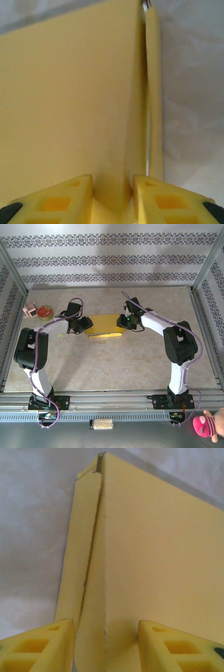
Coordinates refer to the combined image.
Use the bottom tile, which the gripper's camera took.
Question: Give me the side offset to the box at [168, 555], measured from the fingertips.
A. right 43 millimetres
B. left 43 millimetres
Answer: A

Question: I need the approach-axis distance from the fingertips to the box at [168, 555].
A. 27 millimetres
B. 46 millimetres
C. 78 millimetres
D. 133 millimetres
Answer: B

